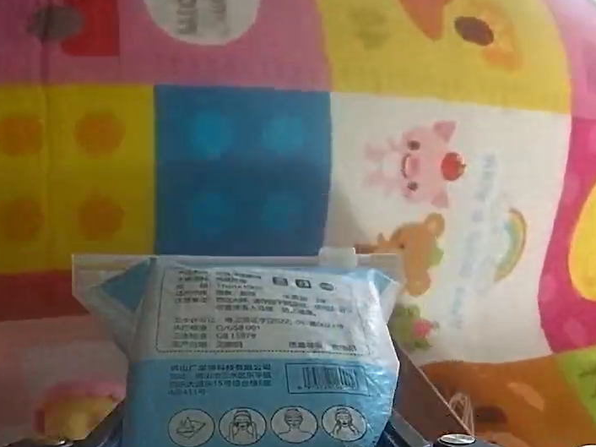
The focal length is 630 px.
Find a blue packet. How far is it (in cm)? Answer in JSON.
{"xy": [263, 369], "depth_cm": 12.9}
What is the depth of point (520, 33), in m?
0.399
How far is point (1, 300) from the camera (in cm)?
30.5
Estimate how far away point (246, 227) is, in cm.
34.4
